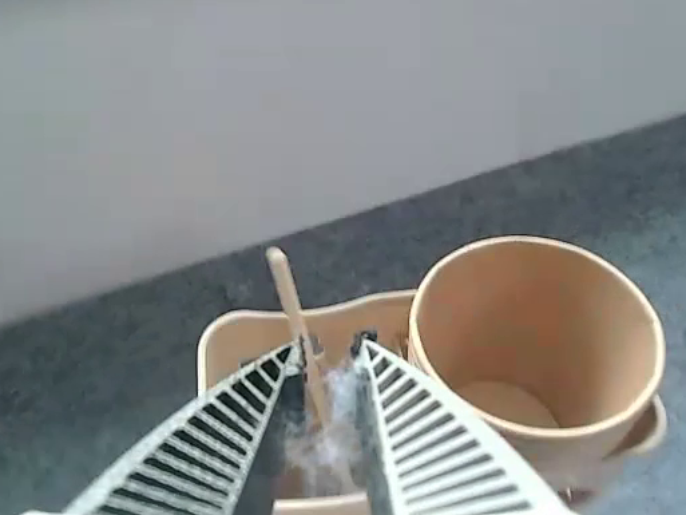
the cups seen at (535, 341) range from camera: 23.5 centimeters
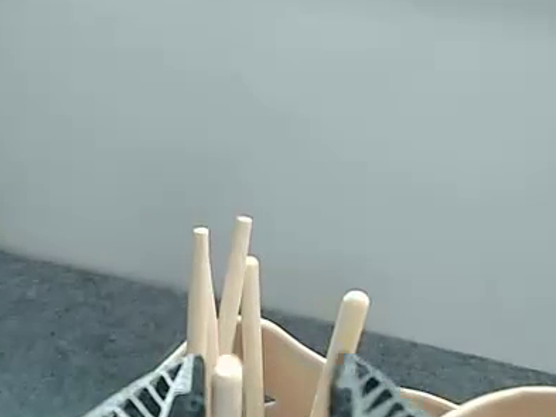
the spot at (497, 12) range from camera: 30.1 centimeters
